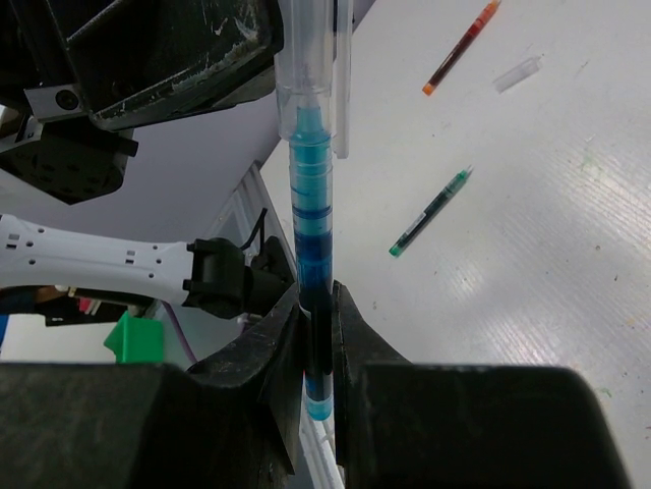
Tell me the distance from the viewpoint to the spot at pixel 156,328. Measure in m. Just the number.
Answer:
0.856
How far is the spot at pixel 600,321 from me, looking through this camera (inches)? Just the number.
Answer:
11.2
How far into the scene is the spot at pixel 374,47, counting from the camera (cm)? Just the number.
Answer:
57.4
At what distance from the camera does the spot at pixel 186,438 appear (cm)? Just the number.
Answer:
3.3
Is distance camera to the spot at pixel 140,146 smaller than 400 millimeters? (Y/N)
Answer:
N.
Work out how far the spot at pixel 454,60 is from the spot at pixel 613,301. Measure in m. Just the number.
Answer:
0.309
